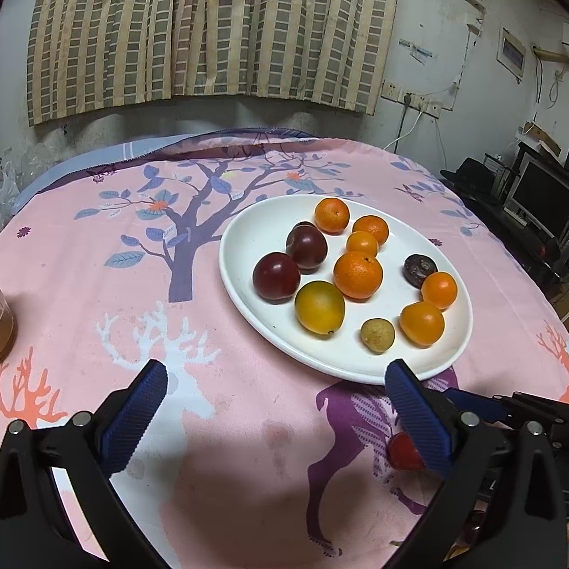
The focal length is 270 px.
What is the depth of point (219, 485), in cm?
12.7
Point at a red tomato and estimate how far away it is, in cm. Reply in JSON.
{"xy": [404, 457], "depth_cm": 13.4}
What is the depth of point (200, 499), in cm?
11.8
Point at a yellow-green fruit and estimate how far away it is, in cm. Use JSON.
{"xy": [319, 303], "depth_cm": 19.0}
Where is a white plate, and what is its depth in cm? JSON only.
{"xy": [258, 232], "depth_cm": 28.1}
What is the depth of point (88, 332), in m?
0.184
